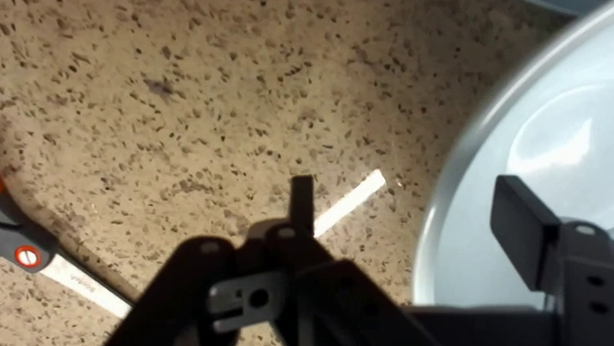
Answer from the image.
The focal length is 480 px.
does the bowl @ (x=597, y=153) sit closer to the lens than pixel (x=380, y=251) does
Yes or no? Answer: yes
